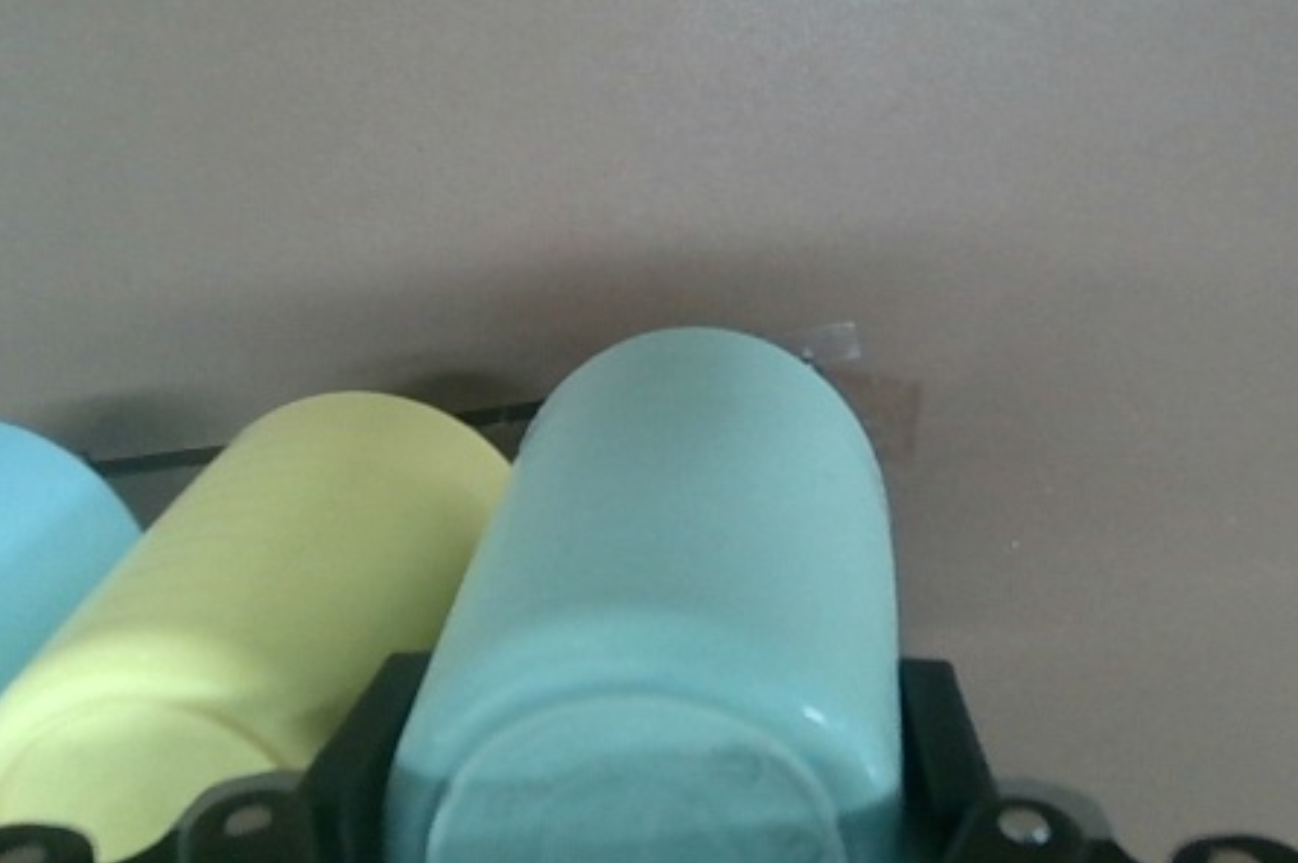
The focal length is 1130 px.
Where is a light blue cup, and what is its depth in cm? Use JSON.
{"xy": [643, 794], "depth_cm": 11.4}
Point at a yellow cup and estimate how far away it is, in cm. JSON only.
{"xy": [313, 558], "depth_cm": 16.6}
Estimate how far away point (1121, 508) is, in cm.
31.2
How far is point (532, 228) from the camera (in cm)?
29.8
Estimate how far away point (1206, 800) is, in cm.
32.6
